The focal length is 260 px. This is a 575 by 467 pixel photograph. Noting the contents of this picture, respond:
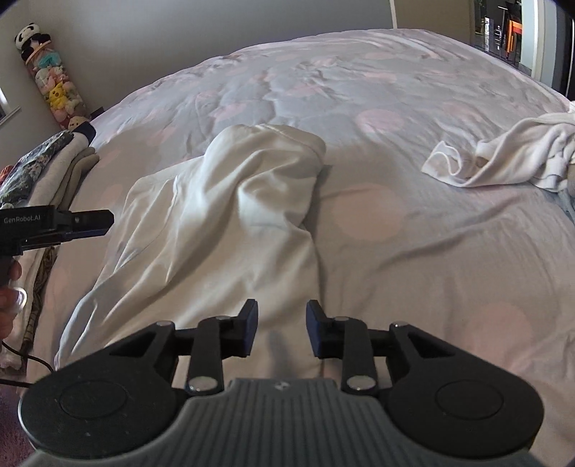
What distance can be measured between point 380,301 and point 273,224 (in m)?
0.100

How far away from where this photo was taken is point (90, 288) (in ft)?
0.910

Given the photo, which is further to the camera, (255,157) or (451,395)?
(255,157)

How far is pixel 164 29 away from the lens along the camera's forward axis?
1.245 meters

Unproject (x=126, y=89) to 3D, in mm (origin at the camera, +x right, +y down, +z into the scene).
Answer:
(-1169, -1149, 1531)

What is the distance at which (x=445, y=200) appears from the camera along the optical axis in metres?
0.234

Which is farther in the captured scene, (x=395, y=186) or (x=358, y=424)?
(x=395, y=186)

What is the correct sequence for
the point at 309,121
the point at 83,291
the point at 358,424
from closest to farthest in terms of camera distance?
1. the point at 358,424
2. the point at 83,291
3. the point at 309,121

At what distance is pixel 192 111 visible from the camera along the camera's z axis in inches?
20.88

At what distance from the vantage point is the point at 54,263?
1.095 ft

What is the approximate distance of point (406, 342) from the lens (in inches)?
2.92

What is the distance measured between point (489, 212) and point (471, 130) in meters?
0.169

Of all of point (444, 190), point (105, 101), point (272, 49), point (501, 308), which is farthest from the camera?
point (105, 101)

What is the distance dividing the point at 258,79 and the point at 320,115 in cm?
29.7

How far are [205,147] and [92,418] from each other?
42.5 centimetres

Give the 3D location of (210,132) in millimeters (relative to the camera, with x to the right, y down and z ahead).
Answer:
(-127, -193, 436)

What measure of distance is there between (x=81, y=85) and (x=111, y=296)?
2.241 m

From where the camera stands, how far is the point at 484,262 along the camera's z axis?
0.607ft

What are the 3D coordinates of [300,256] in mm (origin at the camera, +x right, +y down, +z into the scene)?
(13, 10, 194)

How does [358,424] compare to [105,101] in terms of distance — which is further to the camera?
[105,101]

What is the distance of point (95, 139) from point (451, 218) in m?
0.939

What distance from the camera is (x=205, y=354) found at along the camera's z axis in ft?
0.229

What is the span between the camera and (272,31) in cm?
135.9
